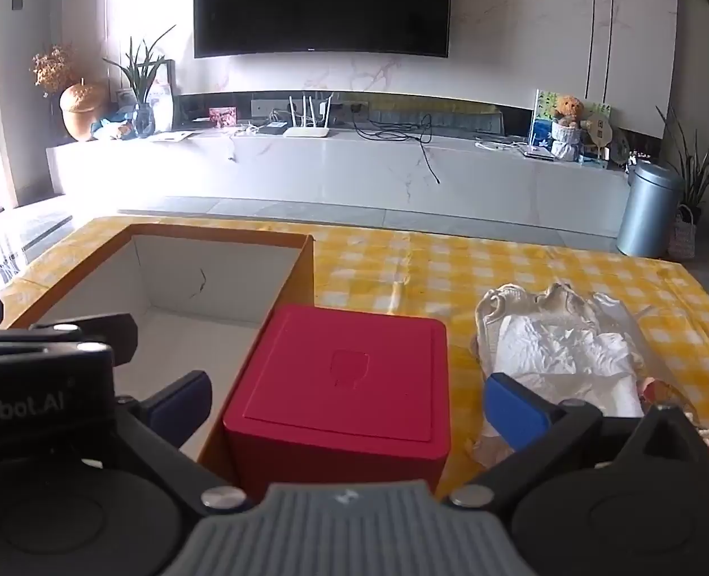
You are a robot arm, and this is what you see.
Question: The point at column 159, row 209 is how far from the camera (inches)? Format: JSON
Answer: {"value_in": 70.0}

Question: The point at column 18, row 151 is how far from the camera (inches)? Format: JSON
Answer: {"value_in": 70.2}

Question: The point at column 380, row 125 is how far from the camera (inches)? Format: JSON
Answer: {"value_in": 71.3}

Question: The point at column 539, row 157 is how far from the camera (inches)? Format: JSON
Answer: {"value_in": 62.8}

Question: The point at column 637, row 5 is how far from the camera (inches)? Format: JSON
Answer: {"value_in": 50.1}

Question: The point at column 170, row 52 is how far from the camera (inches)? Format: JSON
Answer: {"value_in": 69.0}

